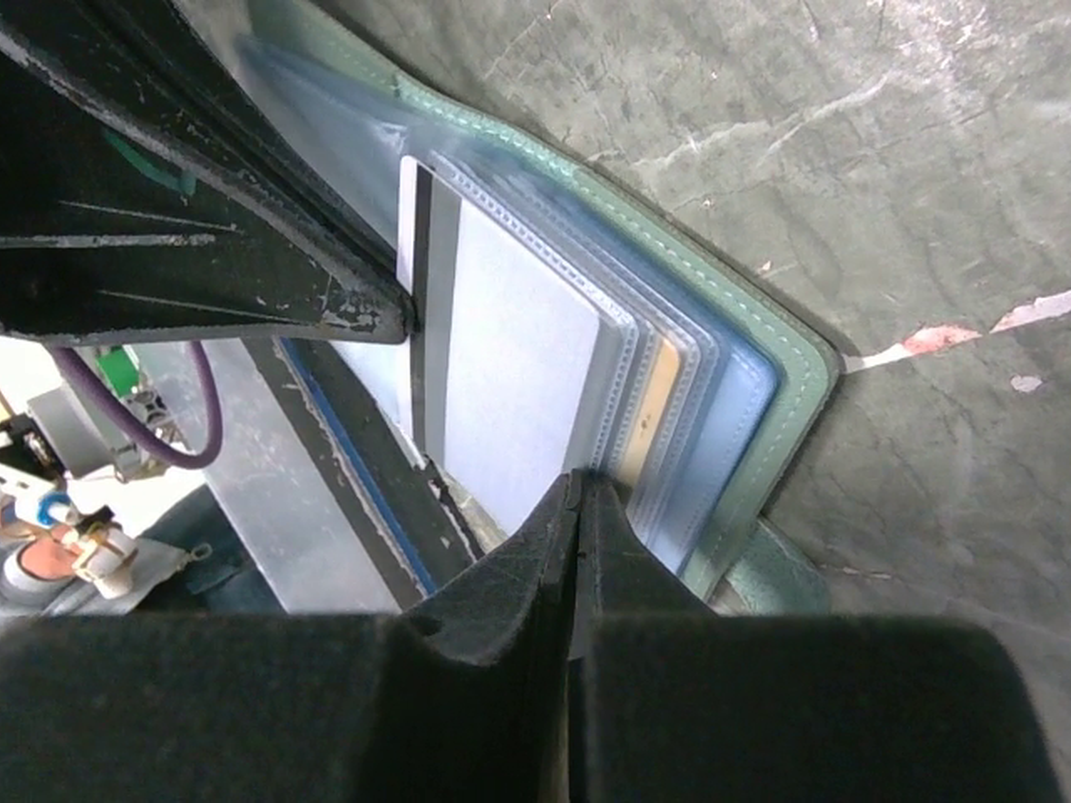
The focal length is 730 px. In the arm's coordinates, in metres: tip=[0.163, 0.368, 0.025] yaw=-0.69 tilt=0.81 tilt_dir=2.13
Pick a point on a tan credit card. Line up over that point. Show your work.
Tan credit card: at (648, 420)
Spot straight below the gripper: (636, 455)
Gap right in the picture ≈ 0.012 m
Gap up in the picture ≈ 0.023 m
Picture right, in the arm's axes = (cos(yaw), sin(yaw)) = (cos(-0.69), sin(-0.69)) = (0.771, -0.637)
Picture up, in the arm's axes = (-sin(yaw), cos(yaw)) = (0.637, 0.771)
Move = gap right · picture right + gap up · picture up = 0.012 · (0.771, -0.637) + 0.023 · (0.637, 0.771) = (0.024, 0.010) m
Target = tip + move = (0.163, 0.368) + (0.024, 0.010) = (0.187, 0.378) m
Distance to move = √(0.024² + 0.010²) = 0.026 m
Already lined up (within 0.02 m)? 0.026 ≥ 0.02, so no
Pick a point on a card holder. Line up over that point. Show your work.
Card holder: at (778, 393)
Spot straight below the gripper: (636, 455)
Gap right in the picture ≈ 0.033 m
Gap up in the picture ≈ 0.035 m
Picture right, in the arm's axes = (cos(yaw), sin(yaw)) = (cos(-0.69), sin(-0.69)) = (0.771, -0.637)
Picture up, in the arm's axes = (-sin(yaw), cos(yaw)) = (0.637, 0.771)
Move = gap right · picture right + gap up · picture up = 0.033 · (0.771, -0.637) + 0.035 · (0.637, 0.771) = (0.048, 0.006) m
Target = tip + move = (0.163, 0.368) + (0.048, 0.006) = (0.211, 0.374) m
Distance to move = √(0.048² + 0.006²) = 0.048 m
Already lined up (within 0.02 m)? 0.048 ≥ 0.02, so no
